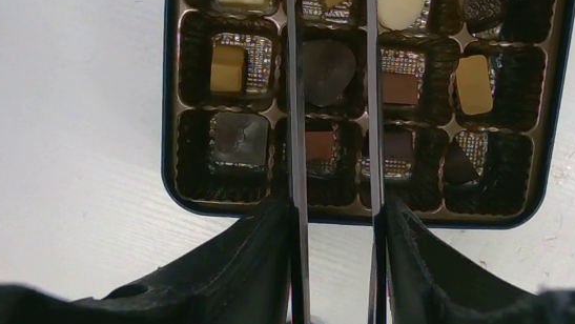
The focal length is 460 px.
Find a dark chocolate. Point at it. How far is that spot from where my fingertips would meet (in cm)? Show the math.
Where the fingertips would meet: at (335, 203), depth: about 14.9 cm
Dark chocolate: at (329, 61), depth: about 22.9 cm
Ahead = object depth - fingertip depth = 22.9 - 14.9 = 8.0 cm
Right of the fingertips: about -0.6 cm
Down from the fingertips: about -6.2 cm
Distance = sqrt(ahead^2 + right^2 + down^2) = sqrt(8.0^2 + (-0.6)^2 + (-6.2)^2) = 10.1 cm
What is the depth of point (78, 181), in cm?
25.5
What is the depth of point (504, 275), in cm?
29.3
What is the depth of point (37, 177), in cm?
25.2
